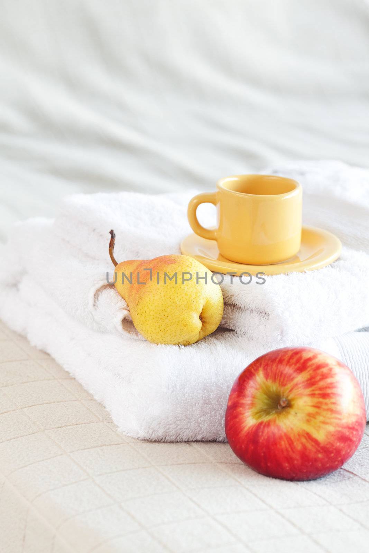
open gripper how much for the yellow pear at (168, 297)? Answer: The yellow pear at (168, 297) is approximately 6.3cm in width.
What is the direct line distance between the yellow saucer at (300, 262) and the cup handle at (194, 217)? Answer: Between the yellow saucer at (300, 262) and the cup handle at (194, 217), the distance is 9.1cm.
Can you estimate how long the cup rim at (264, 196) is? Answer: Judging from the image, the cup rim at (264, 196) is about 6.4cm long.
Width across the pear stem at (112, 247), please. Answer: The breadth of the pear stem at (112, 247) is about 0.3cm.
What is the real-world size of the pear stem at (112, 247) at its longest? Answer: The estimate for the length of the pear stem at (112, 247) is 2.7cm.
